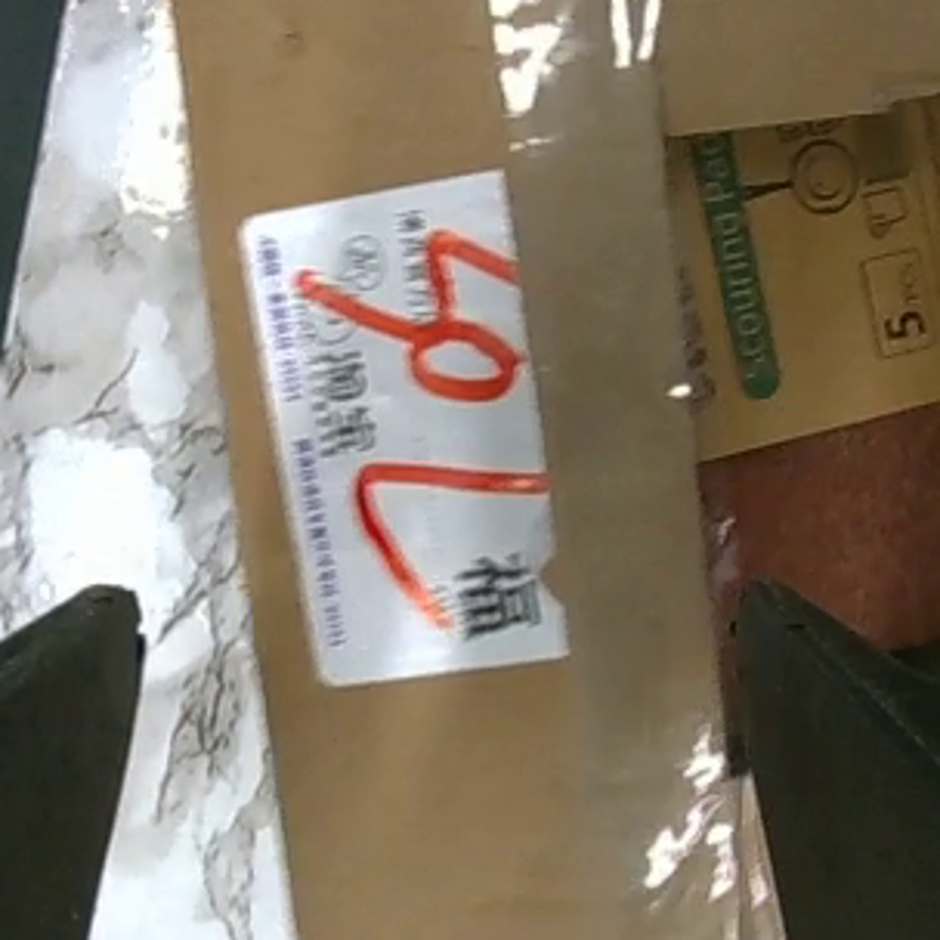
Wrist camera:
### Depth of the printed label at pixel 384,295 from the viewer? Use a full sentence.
From the lens, the printed label at pixel 384,295 is about 7.3in away.

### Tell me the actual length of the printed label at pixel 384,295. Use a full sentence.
Tip to tip, the printed label at pixel 384,295 measures about 2.9in.

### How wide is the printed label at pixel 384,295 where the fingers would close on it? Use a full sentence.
The estimated width of the printed label at pixel 384,295 is 1.6in.

